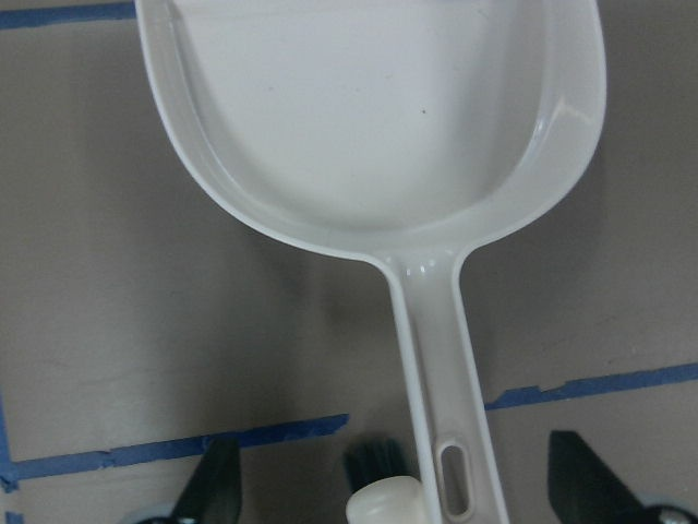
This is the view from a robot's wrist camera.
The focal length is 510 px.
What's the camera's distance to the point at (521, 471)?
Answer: Depth: 29 cm.
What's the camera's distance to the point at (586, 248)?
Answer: Depth: 30 cm.
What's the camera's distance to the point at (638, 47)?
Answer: Depth: 30 cm.
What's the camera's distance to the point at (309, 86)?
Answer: Depth: 28 cm.
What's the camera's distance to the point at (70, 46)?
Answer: Depth: 27 cm.
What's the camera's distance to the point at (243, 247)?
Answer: Depth: 28 cm.
